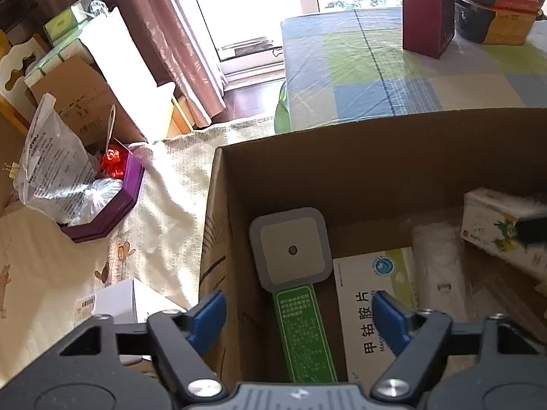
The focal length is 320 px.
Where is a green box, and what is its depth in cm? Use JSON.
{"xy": [306, 340], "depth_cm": 20.7}
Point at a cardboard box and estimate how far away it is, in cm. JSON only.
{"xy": [349, 168], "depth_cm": 24.7}
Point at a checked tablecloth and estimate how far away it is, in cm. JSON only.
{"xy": [392, 69], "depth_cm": 44.3}
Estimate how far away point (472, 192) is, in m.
0.264
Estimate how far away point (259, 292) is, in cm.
25.6
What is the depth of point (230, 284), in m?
0.185
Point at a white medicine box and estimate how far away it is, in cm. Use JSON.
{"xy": [353, 309], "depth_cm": 24.4}
